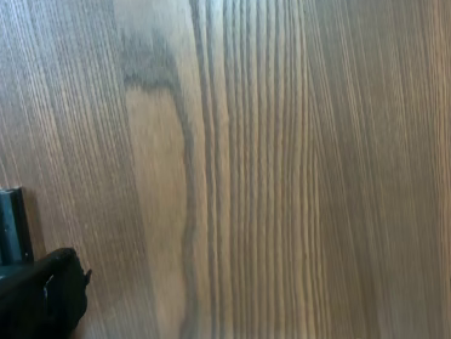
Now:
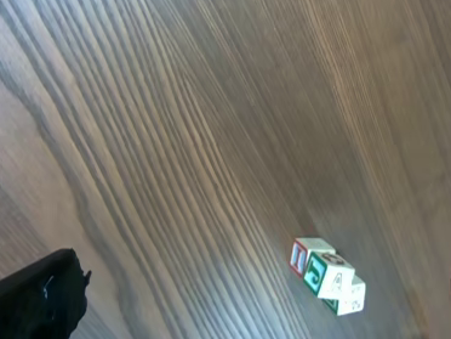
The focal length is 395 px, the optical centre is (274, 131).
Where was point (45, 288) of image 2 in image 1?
on the gripper
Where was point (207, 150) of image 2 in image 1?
[310, 221]
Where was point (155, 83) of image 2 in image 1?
[289, 147]
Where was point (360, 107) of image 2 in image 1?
out of view
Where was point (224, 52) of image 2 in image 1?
[355, 141]
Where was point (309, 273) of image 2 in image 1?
out of view
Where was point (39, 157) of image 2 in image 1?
[175, 175]
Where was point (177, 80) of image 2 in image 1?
[308, 151]
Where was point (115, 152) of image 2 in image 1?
[234, 194]
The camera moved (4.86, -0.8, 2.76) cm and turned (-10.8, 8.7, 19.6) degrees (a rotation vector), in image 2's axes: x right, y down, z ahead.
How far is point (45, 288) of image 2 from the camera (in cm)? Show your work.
Same point in image 1: it moves with the camera, so can't triangulate
Depth by eye ≈ 8.0 cm
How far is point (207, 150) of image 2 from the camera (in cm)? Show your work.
Same point in image 1: (310, 221)
Lens distortion: small
Without the rotation = (310, 221) rotated by (10.8, -8.7, -19.6) degrees = (266, 139)
Disparity in x = 266 − 207 = 59 px
Pixels from centre = 266 − 274 = -8 px
Depth = (focal length × move right − pixels from centre × move ahead) / disparity = (395 × 4.86 − (-8) × 2.76) / 59 = (1919.7 − (-22.08)) / 59 = 1941.78 / 59 = 32.9 cm
